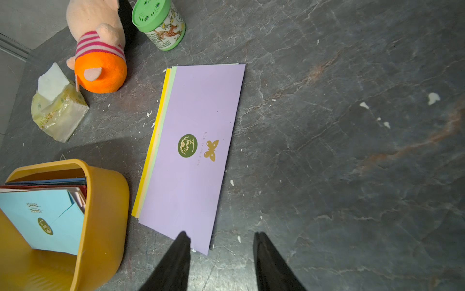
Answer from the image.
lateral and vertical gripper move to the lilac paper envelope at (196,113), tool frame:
0.043 m left, then 0.023 m up
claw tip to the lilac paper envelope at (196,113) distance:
0.169 m
